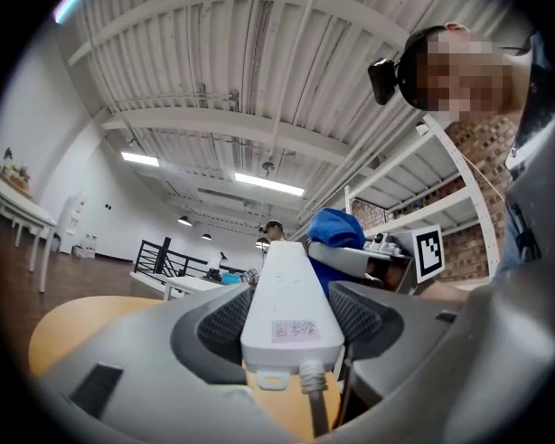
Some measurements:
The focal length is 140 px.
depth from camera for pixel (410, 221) 0.57 m.
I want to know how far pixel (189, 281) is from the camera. 1.30 m.
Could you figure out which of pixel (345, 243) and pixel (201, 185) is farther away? Pixel (201, 185).
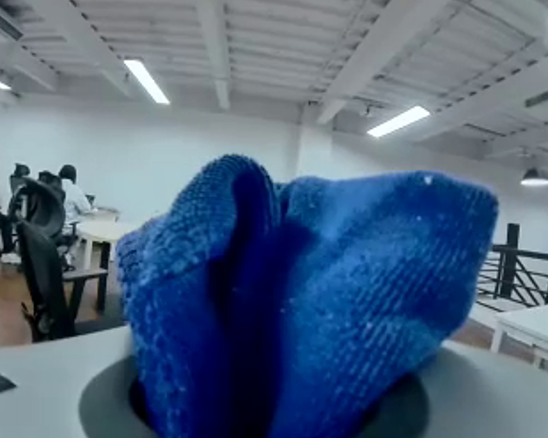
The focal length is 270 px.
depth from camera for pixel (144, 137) 3.47 m.
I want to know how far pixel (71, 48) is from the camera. 2.56 m.
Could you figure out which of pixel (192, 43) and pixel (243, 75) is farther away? Pixel (243, 75).
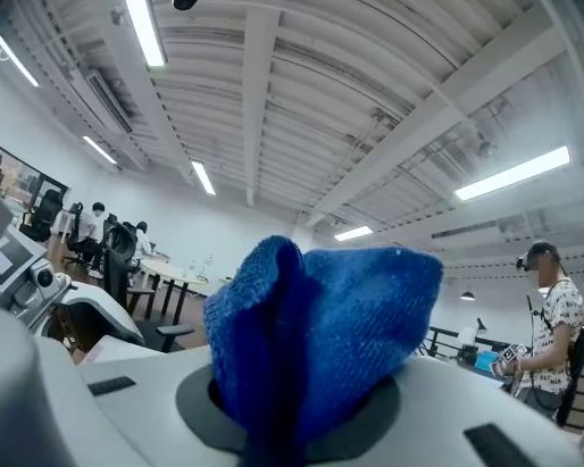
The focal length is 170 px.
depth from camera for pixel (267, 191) 3.76 m.
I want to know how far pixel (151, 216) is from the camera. 3.28 m.
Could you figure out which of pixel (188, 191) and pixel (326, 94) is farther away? Pixel (188, 191).
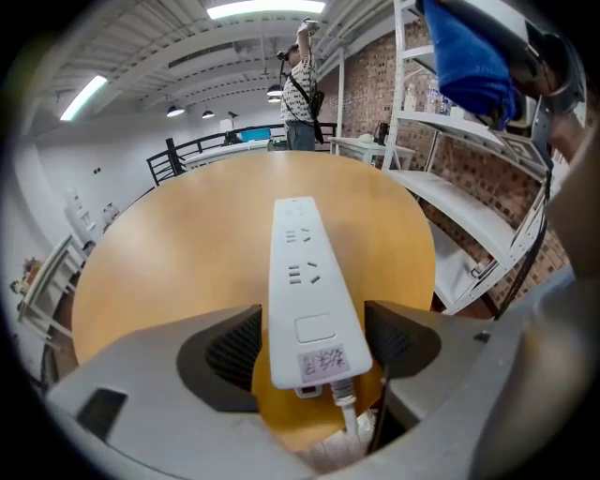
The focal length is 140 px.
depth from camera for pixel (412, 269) 0.15 m.
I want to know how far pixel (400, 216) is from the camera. 0.23 m.
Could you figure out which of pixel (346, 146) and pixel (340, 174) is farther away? Pixel (346, 146).
